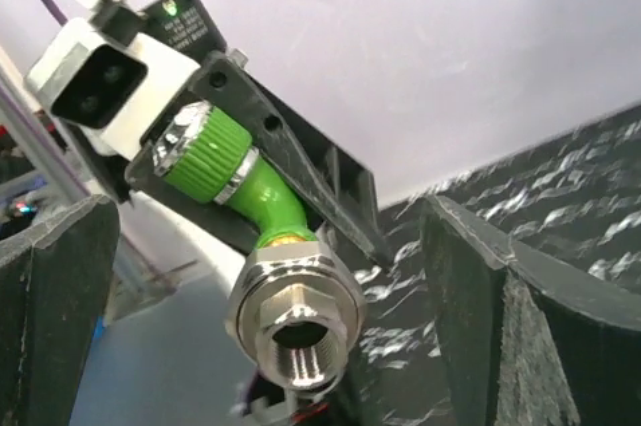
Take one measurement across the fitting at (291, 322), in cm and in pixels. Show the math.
True size ~ 4.2 cm
Edge pixels: (266, 378), (326, 245)
Apparent size = sqrt((326 - 266)**2 + (378 - 245)**2) = 146 px
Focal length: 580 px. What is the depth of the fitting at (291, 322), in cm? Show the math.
Depth = focal length * true size / apparent size = 580 * 4.2 / 146 = 16.7 cm
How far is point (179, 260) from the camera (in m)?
0.928
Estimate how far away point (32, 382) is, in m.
0.101
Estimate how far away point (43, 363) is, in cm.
10.5
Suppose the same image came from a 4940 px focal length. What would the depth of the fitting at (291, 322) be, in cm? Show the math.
Depth = focal length * true size / apparent size = 4940 * 4.2 / 146 = 142.1 cm
